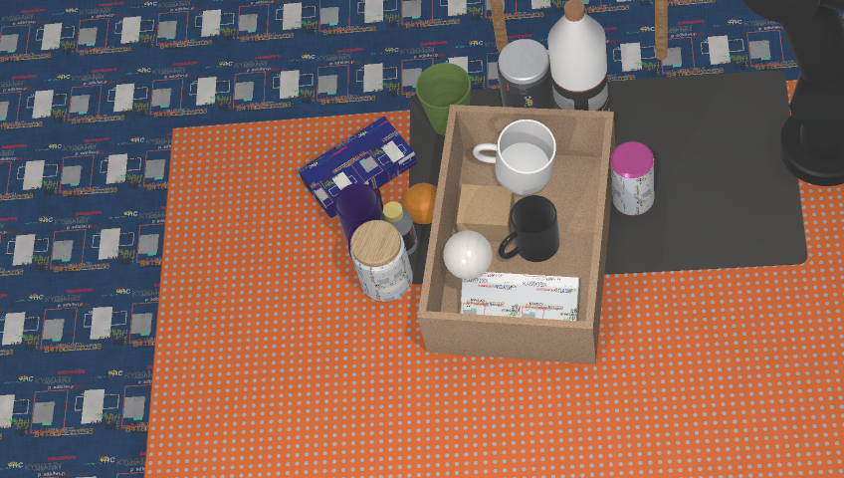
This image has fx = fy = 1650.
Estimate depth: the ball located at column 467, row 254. The depth at the ball located at column 467, row 254 is 247 cm.
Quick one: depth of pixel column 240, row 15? Pixel column 240, row 15 is at a depth of 414 cm.
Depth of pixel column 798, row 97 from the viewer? The depth at pixel column 798, row 97 is 245 cm.
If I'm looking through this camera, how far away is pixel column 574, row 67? The camera is separated from pixel column 574, row 67 by 252 cm.
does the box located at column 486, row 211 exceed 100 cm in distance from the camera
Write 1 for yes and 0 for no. 1
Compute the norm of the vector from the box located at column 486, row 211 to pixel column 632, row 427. Straight-line distance, the box located at column 486, row 211 to pixel column 632, row 427: 41 cm.
